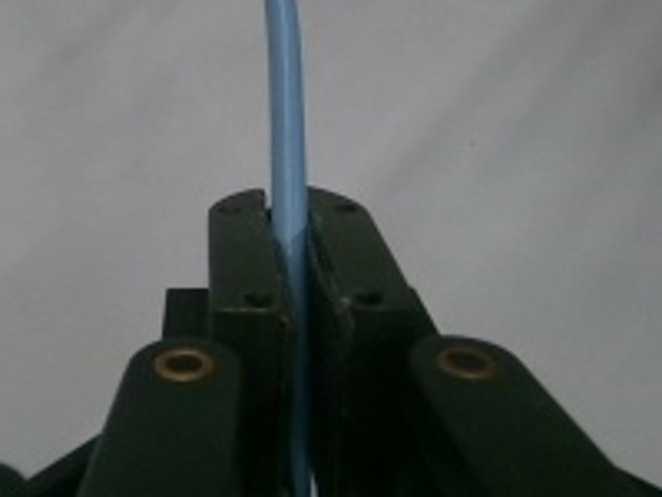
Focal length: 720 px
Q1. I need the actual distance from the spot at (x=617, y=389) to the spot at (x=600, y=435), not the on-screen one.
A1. 10 millimeters.

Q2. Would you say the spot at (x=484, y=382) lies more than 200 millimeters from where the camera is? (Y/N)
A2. N.

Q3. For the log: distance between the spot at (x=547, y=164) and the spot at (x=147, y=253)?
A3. 93 millimeters.

